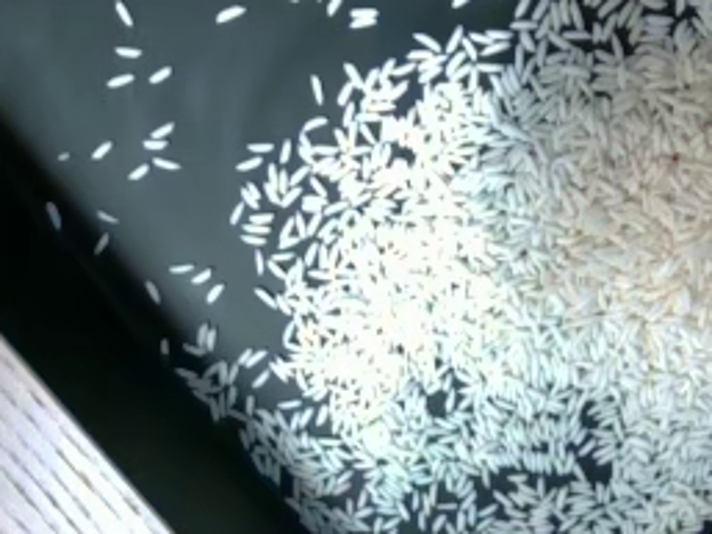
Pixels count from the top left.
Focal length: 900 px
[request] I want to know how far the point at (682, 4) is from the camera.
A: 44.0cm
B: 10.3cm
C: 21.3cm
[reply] C
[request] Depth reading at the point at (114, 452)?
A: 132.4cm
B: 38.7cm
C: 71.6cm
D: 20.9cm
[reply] D
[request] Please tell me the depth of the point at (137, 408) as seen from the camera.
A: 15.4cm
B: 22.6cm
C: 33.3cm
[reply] B
